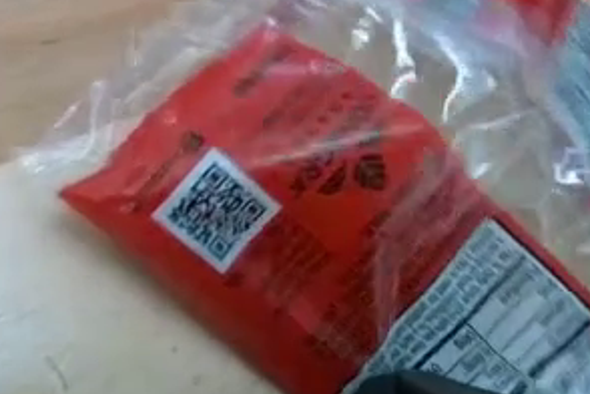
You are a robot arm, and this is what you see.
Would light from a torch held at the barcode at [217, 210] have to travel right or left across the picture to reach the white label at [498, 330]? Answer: right
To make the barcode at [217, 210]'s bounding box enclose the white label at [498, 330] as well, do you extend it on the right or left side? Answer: right
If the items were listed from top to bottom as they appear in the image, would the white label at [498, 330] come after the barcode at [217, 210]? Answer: yes
